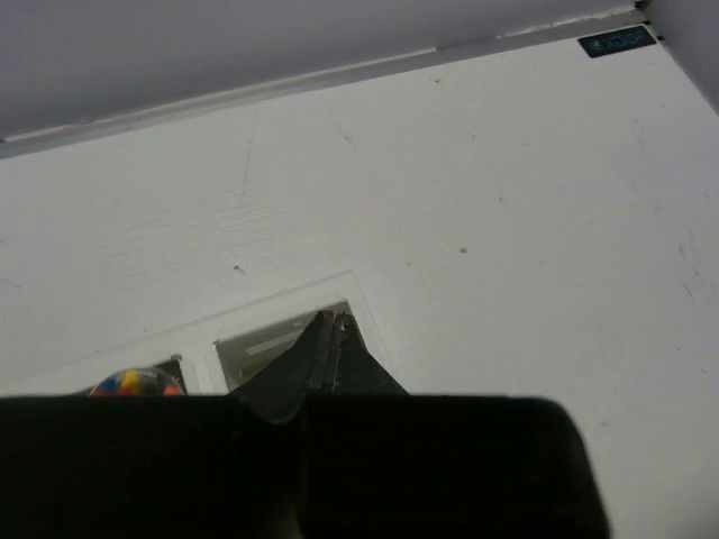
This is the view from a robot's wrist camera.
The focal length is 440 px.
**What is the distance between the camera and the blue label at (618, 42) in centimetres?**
55.1 cm.

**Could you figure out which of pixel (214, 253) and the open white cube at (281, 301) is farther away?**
Pixel (214, 253).

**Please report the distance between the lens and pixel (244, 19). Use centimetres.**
39.7 cm.

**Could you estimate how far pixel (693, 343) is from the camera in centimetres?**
41.1 cm.

